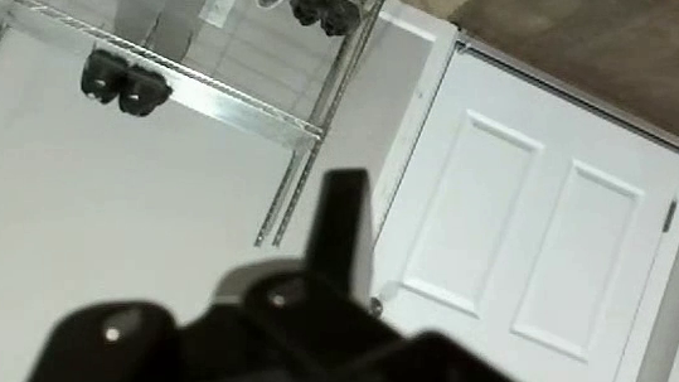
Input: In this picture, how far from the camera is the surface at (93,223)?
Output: 259.5 centimeters.
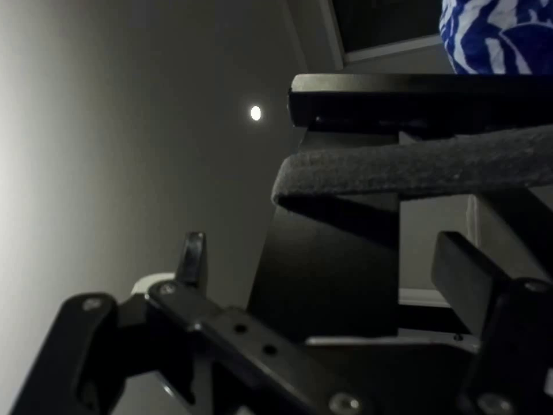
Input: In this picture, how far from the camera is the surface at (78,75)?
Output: 207.9 centimeters.
